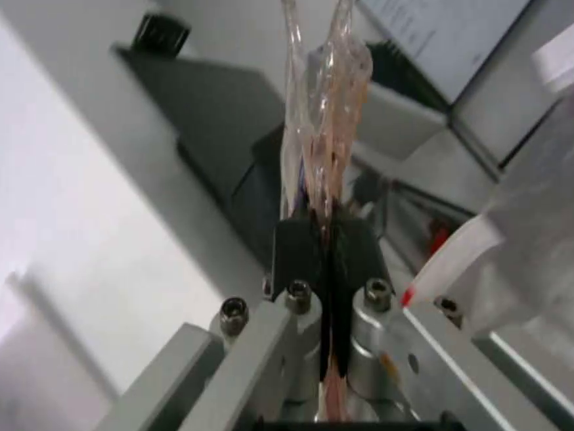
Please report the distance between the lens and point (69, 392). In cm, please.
approx. 110.6 cm
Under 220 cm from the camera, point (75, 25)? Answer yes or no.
yes
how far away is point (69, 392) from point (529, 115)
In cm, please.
approx. 306.7 cm
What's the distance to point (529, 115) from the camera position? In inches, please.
approx. 94.2 in
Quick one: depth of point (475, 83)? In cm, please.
approx. 244.8 cm
